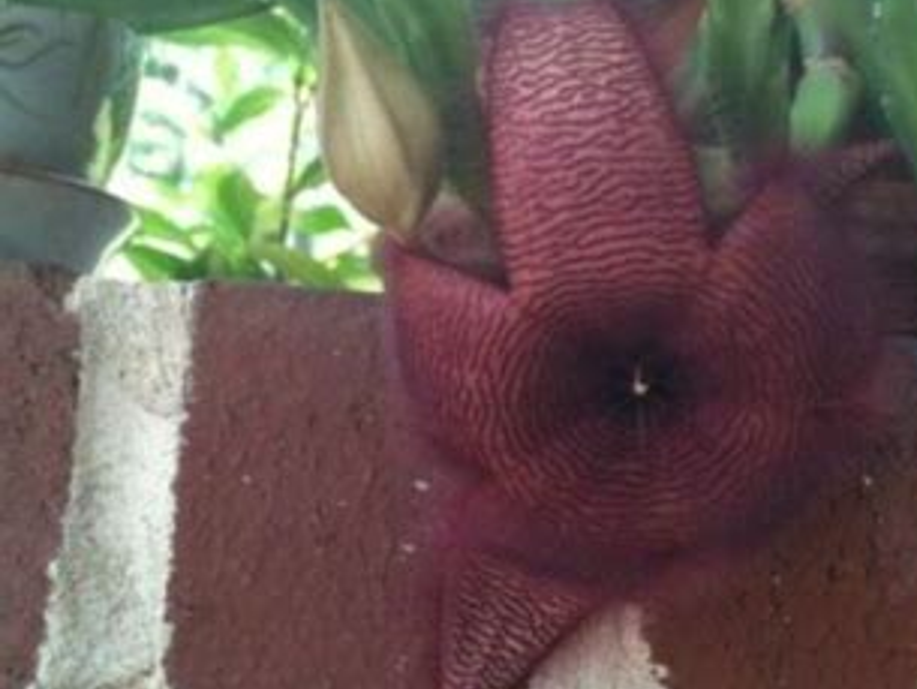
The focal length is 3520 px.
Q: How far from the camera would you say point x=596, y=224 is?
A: About 68.5 cm
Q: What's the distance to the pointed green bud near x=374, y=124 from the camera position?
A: About 69.8 cm
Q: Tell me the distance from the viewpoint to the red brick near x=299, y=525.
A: About 75.5 cm
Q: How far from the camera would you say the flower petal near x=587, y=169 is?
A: About 68.9 cm
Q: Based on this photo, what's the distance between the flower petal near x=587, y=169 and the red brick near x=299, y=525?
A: About 11.9 cm
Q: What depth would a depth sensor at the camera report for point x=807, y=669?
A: About 76.1 cm
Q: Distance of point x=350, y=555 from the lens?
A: About 75.5 cm
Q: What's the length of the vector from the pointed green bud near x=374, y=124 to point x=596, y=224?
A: About 5.1 cm
